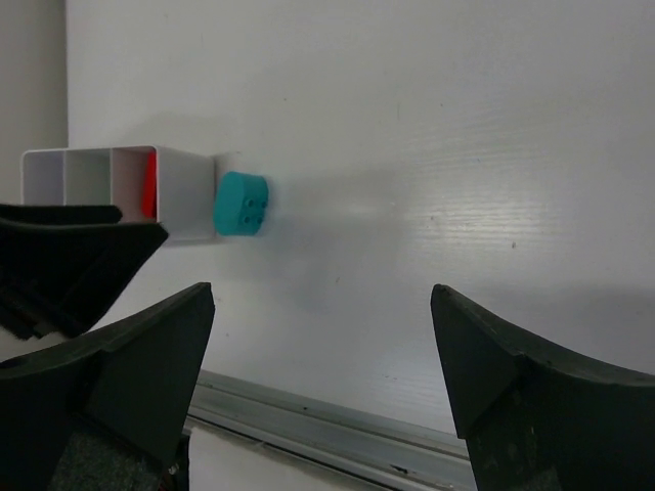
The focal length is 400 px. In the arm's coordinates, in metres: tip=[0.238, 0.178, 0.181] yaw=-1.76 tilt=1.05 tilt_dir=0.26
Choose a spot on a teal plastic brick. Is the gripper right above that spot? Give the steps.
Teal plastic brick: pixel (242, 196)
Going straight down, the gripper lands at: (474, 275)
Error right in the picture ≈ -0.200 m
Error up in the picture ≈ 0.067 m
Picture right, in the arm's axes = (cos(yaw), sin(yaw)) = (cos(-1.76), sin(-1.76)) = (-0.188, -0.982)
Picture up, in the arm's axes = (-sin(yaw), cos(yaw)) = (0.982, -0.188)
Move = error right × picture right + error up × picture up = -0.200 × (-0.188, -0.982) + 0.067 × (0.982, -0.188) = (0.103, 0.184) m
Goal = tip + move = (0.238, 0.178) + (0.103, 0.184) = (0.341, 0.362) m
Length of the move = √(0.103² + 0.184²) = 0.211 m
Lined up (within 0.02 m)? 0.211 ≥ 0.02, so no
